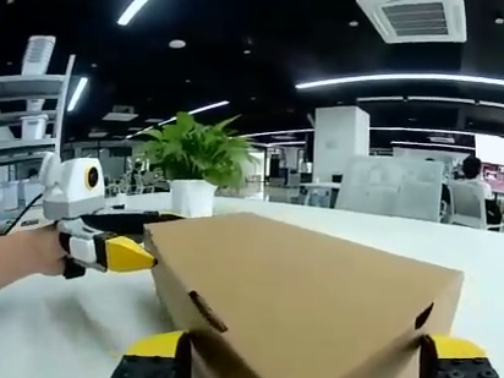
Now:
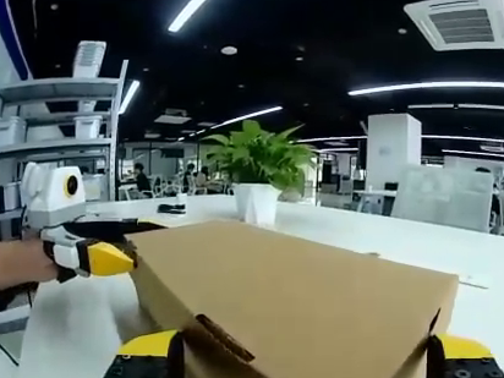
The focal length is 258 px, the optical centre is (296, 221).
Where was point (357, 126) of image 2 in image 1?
[304, 119]
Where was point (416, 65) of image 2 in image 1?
[366, 58]
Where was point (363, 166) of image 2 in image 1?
[311, 159]
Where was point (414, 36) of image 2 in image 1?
[365, 28]
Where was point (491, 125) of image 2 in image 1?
[441, 117]
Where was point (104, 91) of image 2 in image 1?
[51, 88]
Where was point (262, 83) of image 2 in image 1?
[209, 78]
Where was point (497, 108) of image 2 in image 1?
[448, 100]
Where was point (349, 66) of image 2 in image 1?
[298, 60]
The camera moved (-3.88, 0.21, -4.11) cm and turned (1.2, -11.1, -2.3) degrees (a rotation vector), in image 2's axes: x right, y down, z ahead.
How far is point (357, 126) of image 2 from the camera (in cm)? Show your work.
Same point in image 1: (304, 119)
Lens distortion: too large to triangulate
Estimated depth ≈ 509.0 cm
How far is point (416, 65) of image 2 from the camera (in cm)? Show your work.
Same point in image 1: (366, 58)
Lens distortion: too large to triangulate
Estimated depth ≈ 279.5 cm
